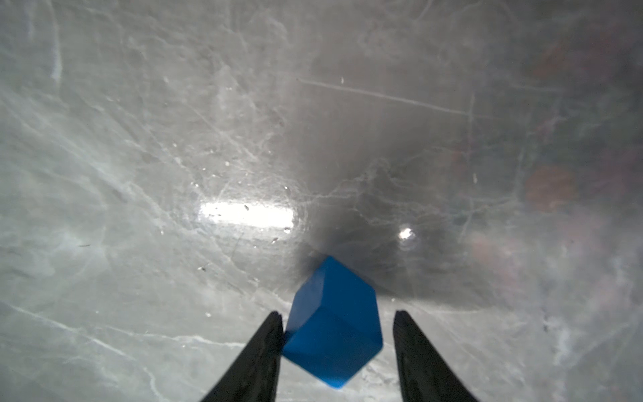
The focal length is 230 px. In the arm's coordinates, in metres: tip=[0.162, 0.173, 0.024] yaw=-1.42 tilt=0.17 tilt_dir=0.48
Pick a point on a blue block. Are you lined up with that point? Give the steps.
Blue block: at (334, 323)
Where the gripper would land: (337, 328)
Offset right in the picture ≈ -0.001 m
Offset up in the picture ≈ 0.012 m
Picture right, in the arm's axes = (cos(yaw), sin(yaw)) = (cos(-1.42), sin(-1.42)) = (0.150, -0.989)
Picture up, in the arm's axes = (-sin(yaw), cos(yaw)) = (0.989, 0.150)
Move = offset right · picture right + offset up · picture up = -0.001 · (0.150, -0.989) + 0.012 · (0.989, 0.150) = (0.012, 0.003) m
Target = tip + move = (0.162, 0.173) + (0.012, 0.003) = (0.174, 0.176) m
Distance to move = √(0.012² + 0.003²) = 0.012 m
Lined up (within 0.02 m)? 0.012 < 0.02, so yes
